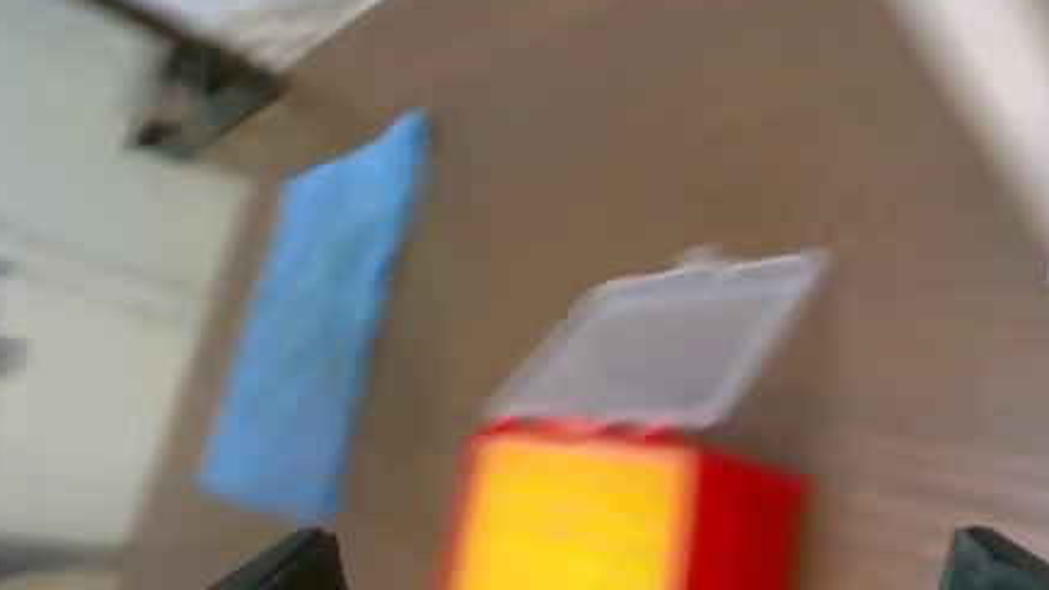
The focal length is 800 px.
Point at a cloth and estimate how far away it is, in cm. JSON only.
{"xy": [320, 320], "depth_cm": 64.9}
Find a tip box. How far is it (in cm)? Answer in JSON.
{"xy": [607, 552], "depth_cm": 24.8}
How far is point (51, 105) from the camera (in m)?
1.51
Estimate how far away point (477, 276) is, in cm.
48.6
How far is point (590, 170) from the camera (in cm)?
43.0
